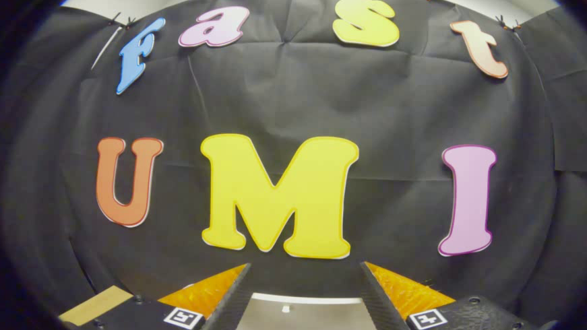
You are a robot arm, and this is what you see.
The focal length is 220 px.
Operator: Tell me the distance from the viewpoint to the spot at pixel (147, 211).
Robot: 19.2in
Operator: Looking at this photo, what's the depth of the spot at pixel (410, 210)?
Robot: 16.5in
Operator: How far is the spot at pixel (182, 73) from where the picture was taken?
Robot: 20.2in
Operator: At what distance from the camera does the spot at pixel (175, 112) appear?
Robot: 19.9in
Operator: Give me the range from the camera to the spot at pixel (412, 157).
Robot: 17.0in
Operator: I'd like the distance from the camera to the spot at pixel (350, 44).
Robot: 18.7in
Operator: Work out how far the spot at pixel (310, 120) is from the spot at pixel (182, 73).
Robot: 16.2in
